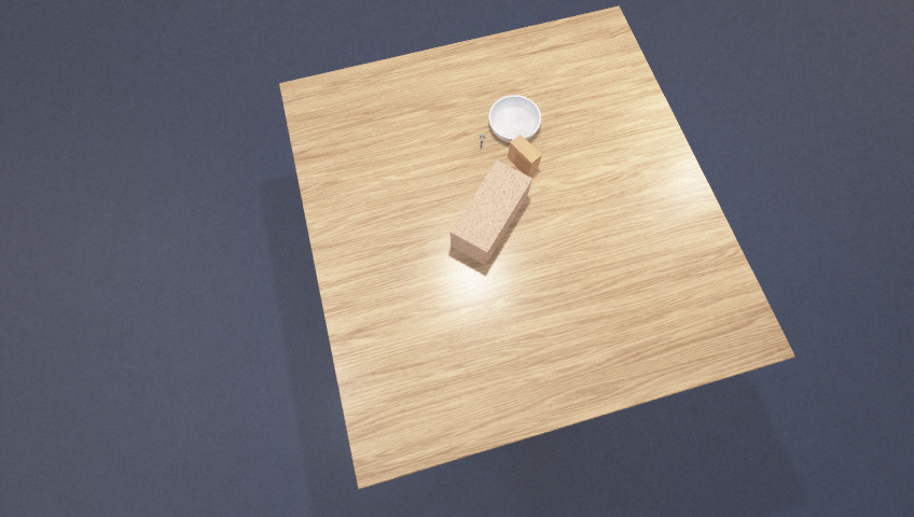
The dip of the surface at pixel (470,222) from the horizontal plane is 0°.
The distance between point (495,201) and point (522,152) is 15.7 centimetres.
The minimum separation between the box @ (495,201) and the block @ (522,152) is 4.4 centimetres.
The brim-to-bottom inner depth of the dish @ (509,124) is 3.1 centimetres.
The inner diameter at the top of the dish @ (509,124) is 12.4 centimetres.
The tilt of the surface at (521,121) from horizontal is 0°.
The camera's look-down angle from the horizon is 71°.
